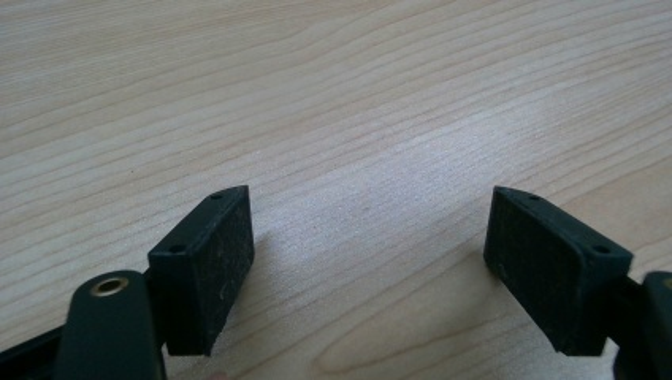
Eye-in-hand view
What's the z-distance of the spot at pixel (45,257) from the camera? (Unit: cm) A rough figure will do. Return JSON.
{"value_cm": 11}

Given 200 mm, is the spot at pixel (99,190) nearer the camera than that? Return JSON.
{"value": true}

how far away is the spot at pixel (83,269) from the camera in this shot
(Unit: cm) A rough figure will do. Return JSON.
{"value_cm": 10}

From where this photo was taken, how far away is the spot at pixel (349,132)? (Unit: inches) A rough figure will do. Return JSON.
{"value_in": 5}

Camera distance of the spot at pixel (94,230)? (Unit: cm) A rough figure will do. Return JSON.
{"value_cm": 11}

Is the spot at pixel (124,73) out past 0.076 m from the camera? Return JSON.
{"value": true}

